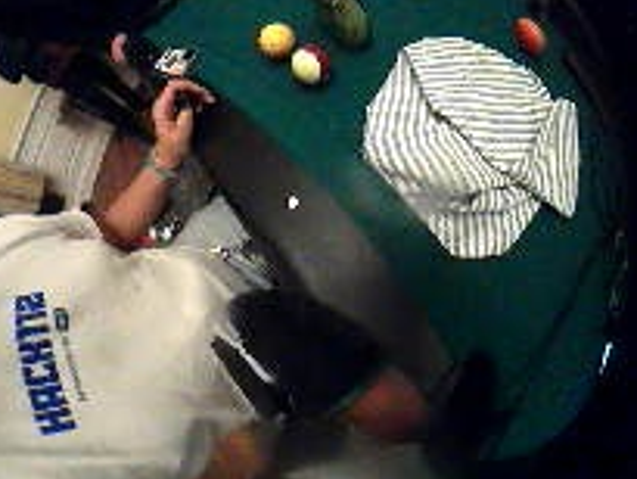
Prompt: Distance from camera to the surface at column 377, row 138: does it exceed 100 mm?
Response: Yes.

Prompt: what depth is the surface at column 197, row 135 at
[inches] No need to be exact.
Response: 13 in.

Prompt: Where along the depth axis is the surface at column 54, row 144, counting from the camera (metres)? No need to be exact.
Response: 1.21 m.

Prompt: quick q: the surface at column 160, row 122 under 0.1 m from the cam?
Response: No.

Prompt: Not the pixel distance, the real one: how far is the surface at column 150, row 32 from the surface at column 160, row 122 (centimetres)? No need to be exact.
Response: 56 cm.

